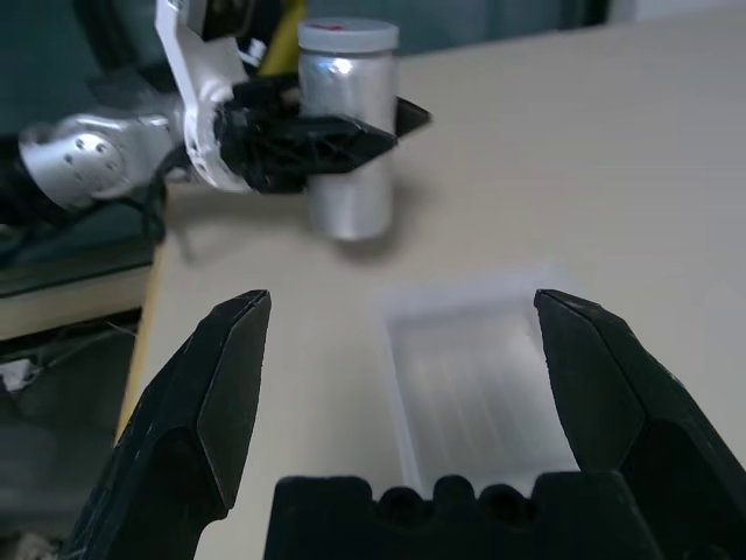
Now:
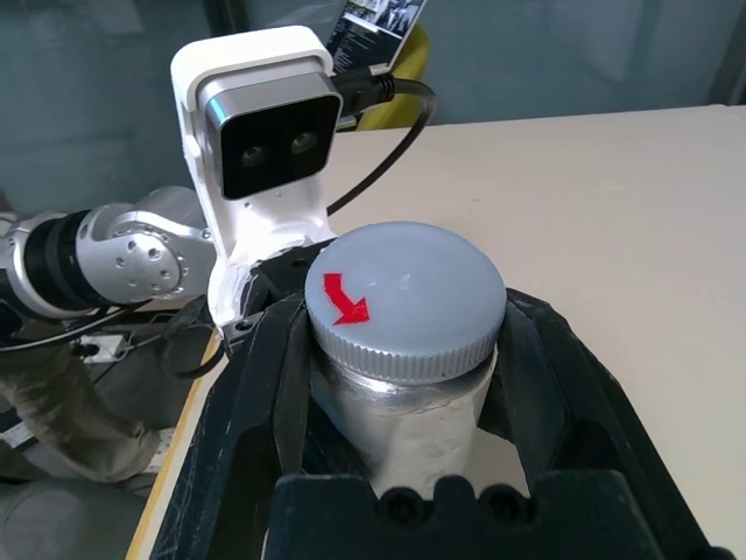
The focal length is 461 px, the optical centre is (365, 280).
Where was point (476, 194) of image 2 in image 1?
hidden
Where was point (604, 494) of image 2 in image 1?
on the gripper
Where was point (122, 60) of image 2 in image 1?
out of view
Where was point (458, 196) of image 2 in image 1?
hidden
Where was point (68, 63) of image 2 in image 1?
out of view
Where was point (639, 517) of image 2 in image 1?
on the gripper
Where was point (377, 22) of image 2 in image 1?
out of view
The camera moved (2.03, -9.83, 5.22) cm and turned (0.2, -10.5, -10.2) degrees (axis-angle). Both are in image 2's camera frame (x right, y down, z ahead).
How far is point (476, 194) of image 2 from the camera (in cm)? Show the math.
Match in image 1: hidden, so can't triangulate
Depth ≈ 54.2 cm
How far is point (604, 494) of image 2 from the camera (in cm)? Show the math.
Match in image 1: it moves with the camera, so can't triangulate
Depth ≈ 6.1 cm
